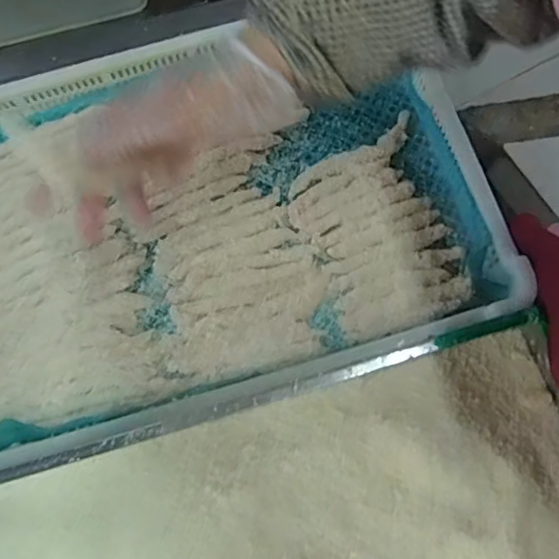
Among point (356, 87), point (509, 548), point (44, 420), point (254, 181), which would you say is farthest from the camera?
point (254, 181)

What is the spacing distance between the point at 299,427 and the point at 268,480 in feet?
0.154

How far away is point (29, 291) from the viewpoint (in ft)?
1.853

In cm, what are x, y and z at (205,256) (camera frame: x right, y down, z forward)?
(-7.4, -2.5, 56.4)

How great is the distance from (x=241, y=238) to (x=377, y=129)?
0.197 m

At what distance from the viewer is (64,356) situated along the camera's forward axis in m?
0.549

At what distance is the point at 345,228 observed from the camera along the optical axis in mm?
561

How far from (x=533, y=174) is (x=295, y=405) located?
3.540 feet

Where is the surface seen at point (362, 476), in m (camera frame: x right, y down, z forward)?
(0.067, 0.155, 0.460)

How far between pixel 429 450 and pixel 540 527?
10.0 centimetres

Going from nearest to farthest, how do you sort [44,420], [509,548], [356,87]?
[356,87], [509,548], [44,420]

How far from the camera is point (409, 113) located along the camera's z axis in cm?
60.2

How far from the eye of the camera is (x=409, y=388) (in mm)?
484

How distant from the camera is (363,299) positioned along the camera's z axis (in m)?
0.544

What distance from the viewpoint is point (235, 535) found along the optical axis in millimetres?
439

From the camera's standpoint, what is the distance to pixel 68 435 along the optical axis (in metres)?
0.511

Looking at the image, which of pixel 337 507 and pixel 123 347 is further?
pixel 123 347

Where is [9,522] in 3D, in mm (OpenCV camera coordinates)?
(-230, 205, 503)

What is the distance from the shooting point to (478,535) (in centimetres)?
44.7

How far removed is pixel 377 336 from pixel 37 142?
424mm

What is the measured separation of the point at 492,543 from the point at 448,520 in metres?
0.036

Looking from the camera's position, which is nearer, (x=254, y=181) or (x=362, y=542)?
(x=362, y=542)

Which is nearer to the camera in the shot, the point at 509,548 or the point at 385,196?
the point at 509,548
